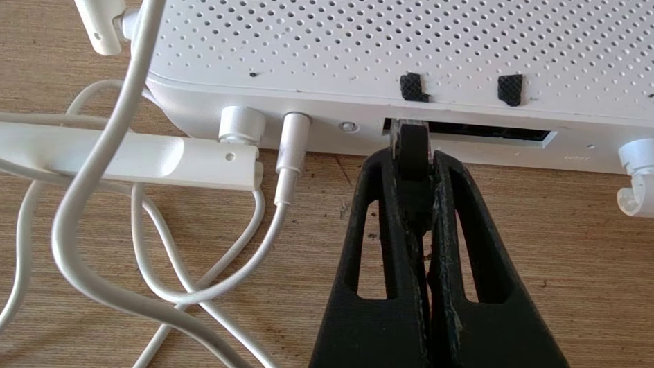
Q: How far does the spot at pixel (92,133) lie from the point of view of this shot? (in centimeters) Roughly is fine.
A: Approximately 14 centimeters.
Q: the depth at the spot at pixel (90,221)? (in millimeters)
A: Approximately 152 millimeters.
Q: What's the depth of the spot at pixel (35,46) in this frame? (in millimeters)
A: Approximately 181 millimeters.
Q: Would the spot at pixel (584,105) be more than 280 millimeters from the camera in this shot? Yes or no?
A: No.
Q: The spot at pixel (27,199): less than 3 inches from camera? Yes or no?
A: No.
